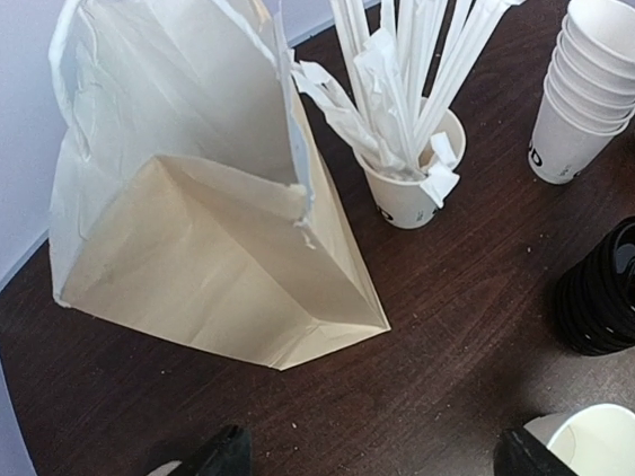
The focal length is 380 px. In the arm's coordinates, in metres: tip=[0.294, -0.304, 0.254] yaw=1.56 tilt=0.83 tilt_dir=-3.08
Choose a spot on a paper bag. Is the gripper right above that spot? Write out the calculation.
Paper bag: pixel (213, 230)
Going straight down, the gripper lands at: (395, 418)
Error right in the picture ≈ -0.066 m
Error up in the picture ≈ 0.075 m
Picture right, in the arm's axes = (cos(yaw), sin(yaw)) = (cos(1.56), sin(1.56)) = (0.011, 1.000)
Picture up, in the arm's axes = (-sin(yaw), cos(yaw)) = (-1.000, 0.011)
Move = error right · picture right + error up · picture up = -0.066 · (0.011, 1.000) + 0.075 · (-1.000, 0.011) = (-0.076, -0.065) m
New position = tip + move = (0.294, -0.304) + (-0.076, -0.065) = (0.218, -0.369) m
Length of the move = √((-0.076)² + (-0.065)²) = 0.100 m
Lined up (within 0.02 m)? 0.100 ≥ 0.02, so no
